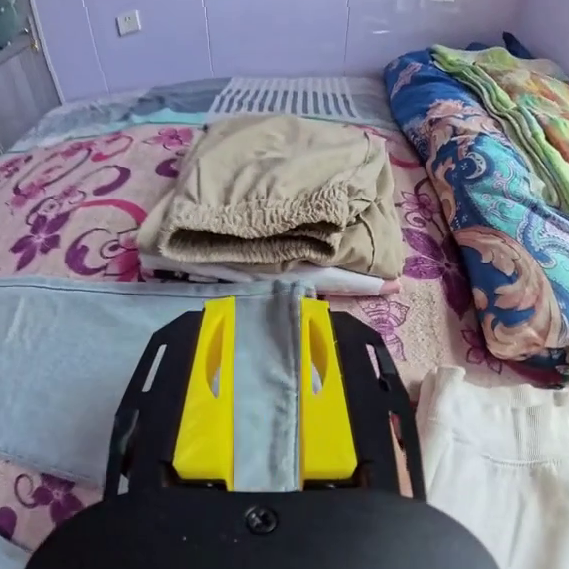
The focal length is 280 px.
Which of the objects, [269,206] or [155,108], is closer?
[269,206]

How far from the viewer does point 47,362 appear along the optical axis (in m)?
0.235

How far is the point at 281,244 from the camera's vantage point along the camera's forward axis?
0.260 m

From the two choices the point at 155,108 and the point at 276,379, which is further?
the point at 155,108

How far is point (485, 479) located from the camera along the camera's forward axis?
0.500 feet

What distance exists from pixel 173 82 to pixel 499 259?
1261mm

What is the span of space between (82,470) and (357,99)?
1.006 metres

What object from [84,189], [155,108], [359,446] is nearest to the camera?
[359,446]

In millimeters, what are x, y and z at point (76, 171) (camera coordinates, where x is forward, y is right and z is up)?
(481, -440, 251)

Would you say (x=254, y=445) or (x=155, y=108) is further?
(x=155, y=108)

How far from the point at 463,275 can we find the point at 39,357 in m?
0.511

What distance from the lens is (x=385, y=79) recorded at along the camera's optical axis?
780 mm

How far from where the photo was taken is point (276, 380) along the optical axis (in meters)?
0.234

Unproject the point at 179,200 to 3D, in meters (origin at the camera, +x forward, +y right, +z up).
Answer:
(0.270, -0.106, 0.087)

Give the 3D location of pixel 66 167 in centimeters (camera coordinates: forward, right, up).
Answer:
(50.3, -49.5, 28.0)

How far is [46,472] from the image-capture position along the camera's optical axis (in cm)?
16.8

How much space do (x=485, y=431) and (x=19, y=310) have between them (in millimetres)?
527

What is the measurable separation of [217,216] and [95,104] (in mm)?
1150

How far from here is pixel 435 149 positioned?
418 millimetres

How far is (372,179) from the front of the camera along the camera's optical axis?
11.81 inches

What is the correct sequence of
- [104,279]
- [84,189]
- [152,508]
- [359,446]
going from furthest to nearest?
[84,189] > [104,279] > [359,446] > [152,508]

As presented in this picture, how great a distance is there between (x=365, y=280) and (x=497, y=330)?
5.52 inches

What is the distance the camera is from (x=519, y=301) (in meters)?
0.214
